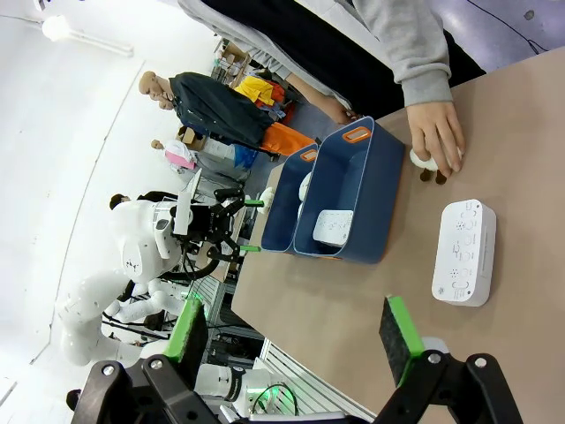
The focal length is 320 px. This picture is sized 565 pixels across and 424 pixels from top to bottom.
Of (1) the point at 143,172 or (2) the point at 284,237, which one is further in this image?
(1) the point at 143,172

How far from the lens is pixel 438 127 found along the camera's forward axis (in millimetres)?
451

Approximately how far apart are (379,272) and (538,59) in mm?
470

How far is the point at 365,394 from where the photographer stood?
0.476 meters

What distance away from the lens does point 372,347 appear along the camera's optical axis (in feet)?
1.657

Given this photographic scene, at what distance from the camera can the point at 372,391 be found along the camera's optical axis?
1.526 ft

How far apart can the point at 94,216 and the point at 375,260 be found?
4.988 metres

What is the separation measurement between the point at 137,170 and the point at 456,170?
5416mm

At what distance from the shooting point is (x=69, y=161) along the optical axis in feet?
13.713

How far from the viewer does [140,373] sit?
0.096 metres

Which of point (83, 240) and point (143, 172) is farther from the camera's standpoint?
point (143, 172)

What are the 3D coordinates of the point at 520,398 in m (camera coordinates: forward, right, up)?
(0.251, 0.271, -0.208)

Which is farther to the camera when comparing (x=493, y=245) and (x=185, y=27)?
(x=185, y=27)

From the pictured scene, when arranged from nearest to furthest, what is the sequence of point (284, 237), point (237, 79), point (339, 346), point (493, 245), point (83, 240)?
point (493, 245)
point (339, 346)
point (284, 237)
point (83, 240)
point (237, 79)

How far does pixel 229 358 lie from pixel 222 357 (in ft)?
0.225

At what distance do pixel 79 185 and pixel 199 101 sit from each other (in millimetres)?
3425

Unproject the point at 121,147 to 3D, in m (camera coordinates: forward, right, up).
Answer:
(4.871, -2.753, 1.190)

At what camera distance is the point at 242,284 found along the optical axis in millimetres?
1178

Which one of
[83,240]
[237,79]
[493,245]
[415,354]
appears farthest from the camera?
[237,79]

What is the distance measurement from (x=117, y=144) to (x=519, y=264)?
18.414 feet

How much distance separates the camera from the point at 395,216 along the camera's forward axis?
0.569 meters

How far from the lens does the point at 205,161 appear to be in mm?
5570

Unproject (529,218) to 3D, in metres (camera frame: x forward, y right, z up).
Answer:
(0.325, 0.314, -0.002)
